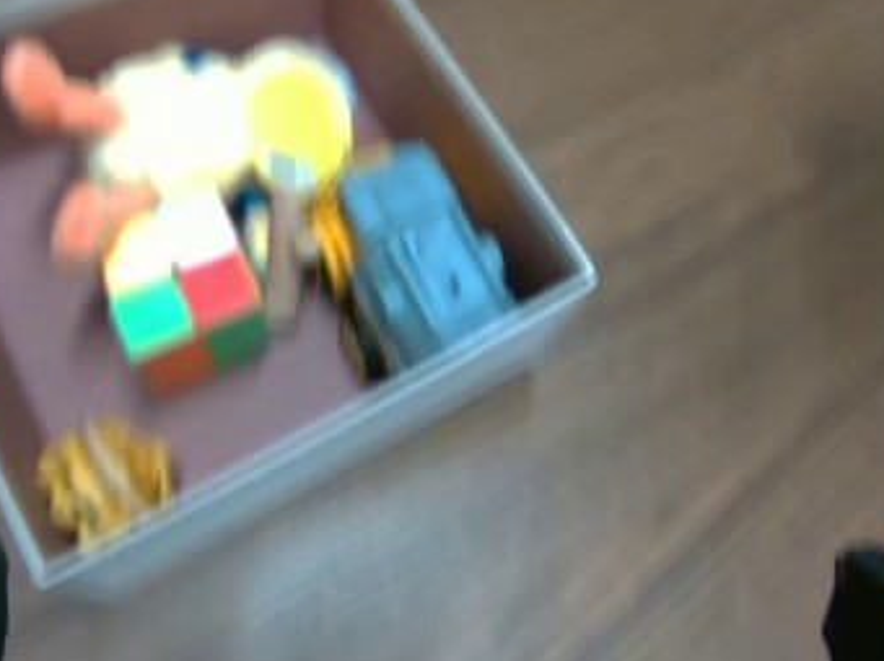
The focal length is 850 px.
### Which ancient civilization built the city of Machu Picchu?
The Inca built Machu Picchu in the 15th century.

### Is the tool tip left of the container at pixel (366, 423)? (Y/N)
N

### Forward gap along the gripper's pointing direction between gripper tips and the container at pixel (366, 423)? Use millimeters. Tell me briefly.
Estimated 145mm.

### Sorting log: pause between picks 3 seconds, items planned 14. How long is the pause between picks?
The pause between picks is 3 seconds.

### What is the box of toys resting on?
A brown wooden-looking surface

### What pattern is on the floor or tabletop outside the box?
Streaky wood grain

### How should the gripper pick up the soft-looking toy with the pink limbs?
Close gently around its pale body and lift slowly, so nearby items aren't dragged along.

